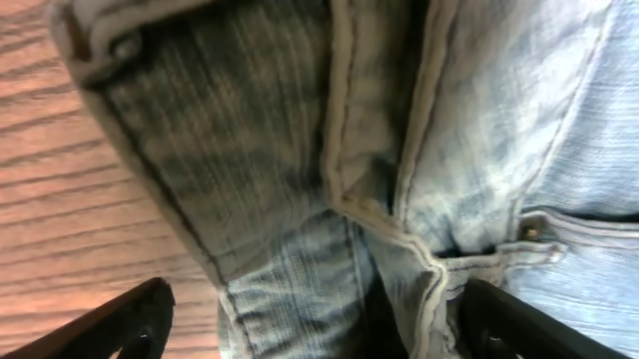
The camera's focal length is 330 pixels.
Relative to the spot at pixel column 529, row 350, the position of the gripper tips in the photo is higher.
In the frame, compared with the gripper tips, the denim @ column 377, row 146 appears higher.
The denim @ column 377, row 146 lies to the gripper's right.
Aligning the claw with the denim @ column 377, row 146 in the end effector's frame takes 1.9cm to the right and 3.8cm up.
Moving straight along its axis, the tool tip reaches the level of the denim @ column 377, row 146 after 2.6cm.
